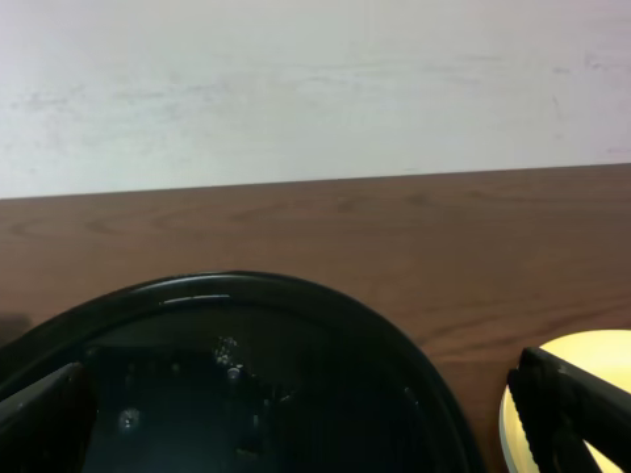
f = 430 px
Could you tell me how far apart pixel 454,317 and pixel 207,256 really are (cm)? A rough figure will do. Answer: 26 centimetres.
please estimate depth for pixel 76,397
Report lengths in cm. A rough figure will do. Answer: 9 centimetres.
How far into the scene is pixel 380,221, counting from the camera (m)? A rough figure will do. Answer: 0.50 metres.
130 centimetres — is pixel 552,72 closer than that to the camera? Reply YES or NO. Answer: YES.
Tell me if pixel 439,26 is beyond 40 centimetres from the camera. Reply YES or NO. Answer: YES.
